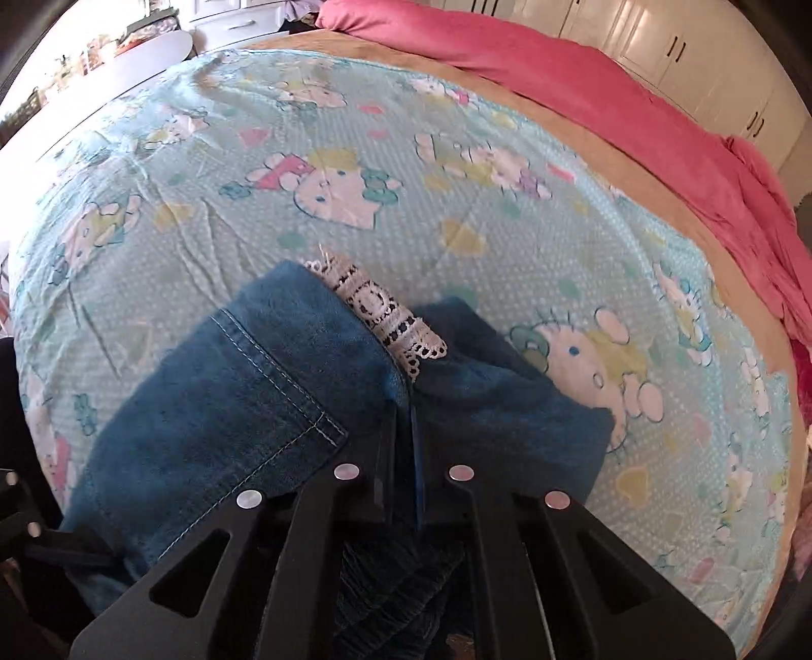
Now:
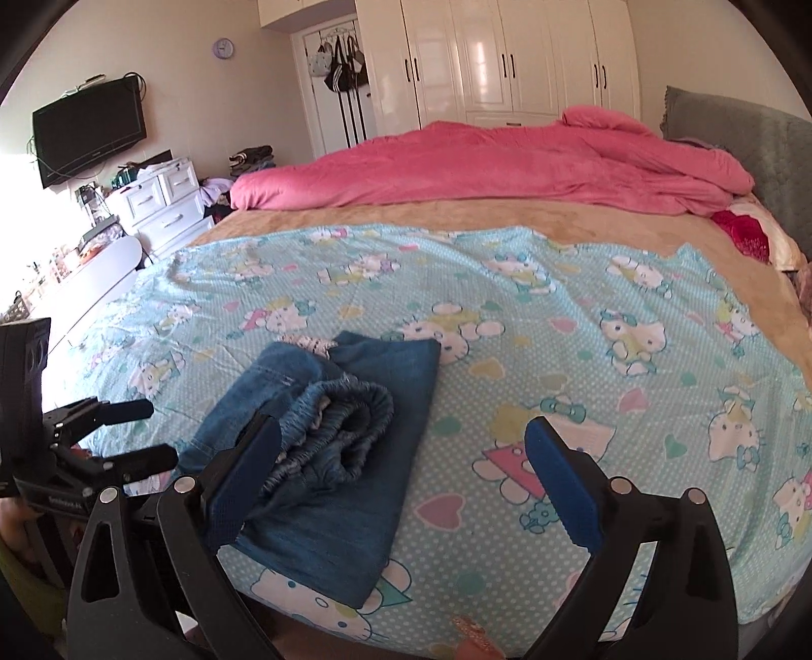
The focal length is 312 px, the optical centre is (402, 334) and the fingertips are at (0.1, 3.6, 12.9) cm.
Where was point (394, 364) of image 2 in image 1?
[547, 448]
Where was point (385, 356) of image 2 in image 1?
[532, 421]
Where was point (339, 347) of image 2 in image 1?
[448, 358]
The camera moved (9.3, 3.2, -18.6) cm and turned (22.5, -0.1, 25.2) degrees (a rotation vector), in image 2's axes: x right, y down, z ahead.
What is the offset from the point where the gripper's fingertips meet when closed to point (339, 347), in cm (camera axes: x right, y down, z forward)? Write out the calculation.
In image 1: (448, 358)
Lens distortion: small
Without the rotation = (448, 358) rotated by (-22.5, 0.1, -25.2) degrees = (488, 462)
Disparity in x = 488 - 339 = 149 px
Pixels from centre = 488 - 402 = 86 px
Depth = (focal length · move right - pixels from centre · move ahead) / disparity = (312 · 9.3 - 86 · (-18.6)) / 149 = (2901.6 - (-1599.6)) / 149 = 4501.2 / 149 = 30.2 cm
Right of the camera = (x - centre x) · depth / focal length = (339 - 402) · 30.2 / 312 = -6.1 cm
Down from the camera = (y - centre y) · depth / focal length = (347 - 334) · 30.2 / 312 = 1.3 cm
From the fingertips = (right, down, depth) - fingertips = (-6.1, 1.3, 30.2) - (0.1, 3.6, 12.9) = (-6.2, -2.3, 17.3) cm
Between the fingers? no
